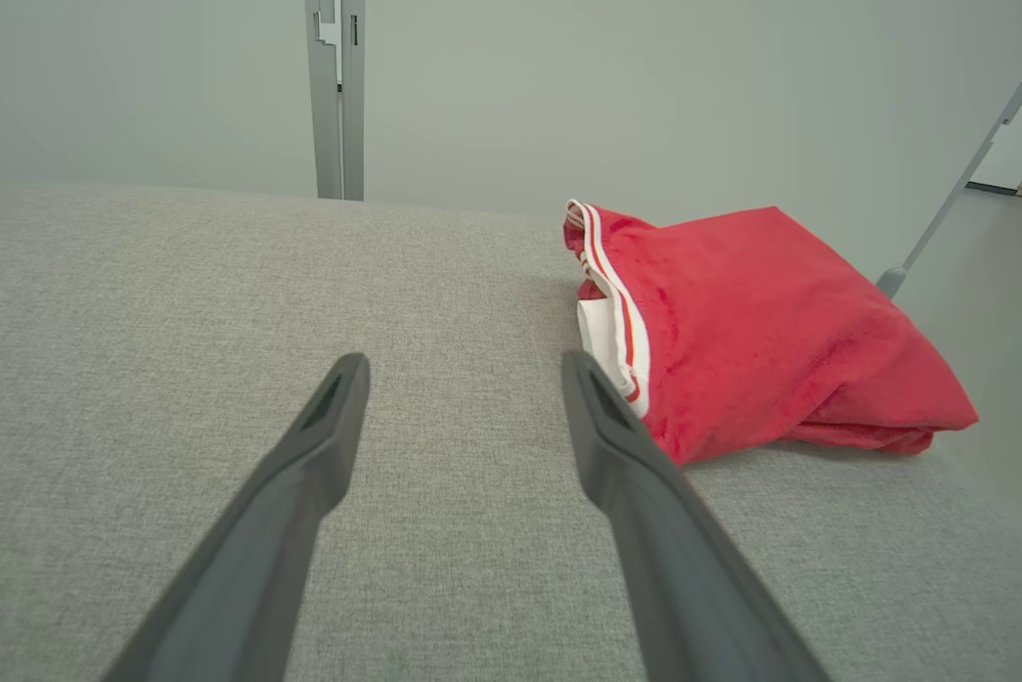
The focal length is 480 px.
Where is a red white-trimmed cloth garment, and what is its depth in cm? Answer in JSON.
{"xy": [757, 350], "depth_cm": 23.8}
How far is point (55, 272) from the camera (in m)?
0.289
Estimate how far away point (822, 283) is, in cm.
25.2
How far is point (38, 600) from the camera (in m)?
0.156
